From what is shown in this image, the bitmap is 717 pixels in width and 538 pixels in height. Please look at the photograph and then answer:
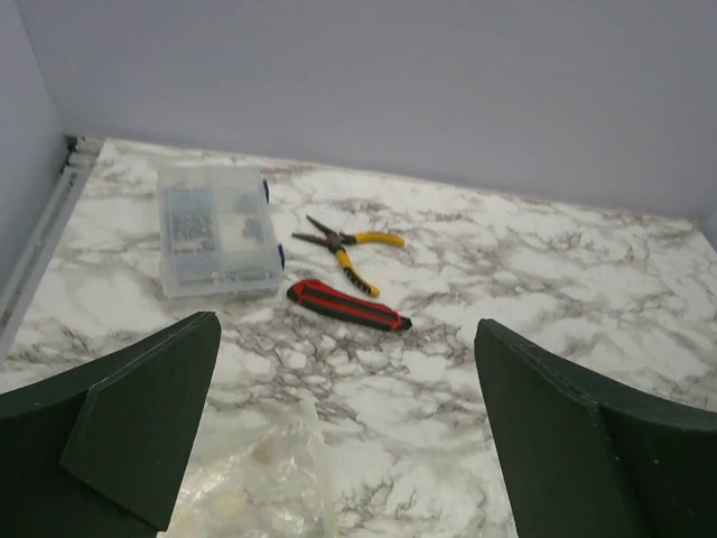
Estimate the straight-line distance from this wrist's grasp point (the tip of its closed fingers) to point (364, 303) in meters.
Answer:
0.409

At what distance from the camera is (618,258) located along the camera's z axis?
763mm

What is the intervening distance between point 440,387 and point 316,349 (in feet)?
0.514

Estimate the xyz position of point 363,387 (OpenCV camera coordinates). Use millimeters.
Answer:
(2, 130, 505)

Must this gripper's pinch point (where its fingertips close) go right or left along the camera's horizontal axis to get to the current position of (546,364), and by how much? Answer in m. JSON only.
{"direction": "right", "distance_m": 0.048}

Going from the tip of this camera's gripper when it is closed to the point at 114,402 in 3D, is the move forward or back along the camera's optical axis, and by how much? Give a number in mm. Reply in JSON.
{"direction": "back", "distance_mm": 62}

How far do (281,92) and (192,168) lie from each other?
6.57 inches

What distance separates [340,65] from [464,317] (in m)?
0.383

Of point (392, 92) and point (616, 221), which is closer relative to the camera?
point (392, 92)

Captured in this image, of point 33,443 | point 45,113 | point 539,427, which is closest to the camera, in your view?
point 33,443

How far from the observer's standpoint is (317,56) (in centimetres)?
58.3

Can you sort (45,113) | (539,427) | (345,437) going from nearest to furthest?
(539,427) < (345,437) < (45,113)

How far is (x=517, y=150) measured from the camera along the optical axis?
732 millimetres

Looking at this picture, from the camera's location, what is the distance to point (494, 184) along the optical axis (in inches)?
31.07

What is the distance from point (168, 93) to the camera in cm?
61.1

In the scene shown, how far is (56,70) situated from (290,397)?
1.730ft

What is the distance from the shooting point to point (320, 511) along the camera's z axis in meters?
0.418

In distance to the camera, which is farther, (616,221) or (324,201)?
(616,221)

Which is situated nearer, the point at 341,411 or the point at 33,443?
the point at 33,443

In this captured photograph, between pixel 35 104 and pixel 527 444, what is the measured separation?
2.306 feet

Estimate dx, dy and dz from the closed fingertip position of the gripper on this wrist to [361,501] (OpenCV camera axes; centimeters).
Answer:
(0.6, 20.6, 28.2)

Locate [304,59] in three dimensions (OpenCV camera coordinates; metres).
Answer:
(-0.077, -0.287, 0.584)

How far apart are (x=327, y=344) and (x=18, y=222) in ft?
1.339

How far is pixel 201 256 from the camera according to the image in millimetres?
520

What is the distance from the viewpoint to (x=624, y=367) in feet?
2.021

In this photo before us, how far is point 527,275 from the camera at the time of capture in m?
0.682

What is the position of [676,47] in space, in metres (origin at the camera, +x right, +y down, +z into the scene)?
(0.436, -0.314, 0.601)
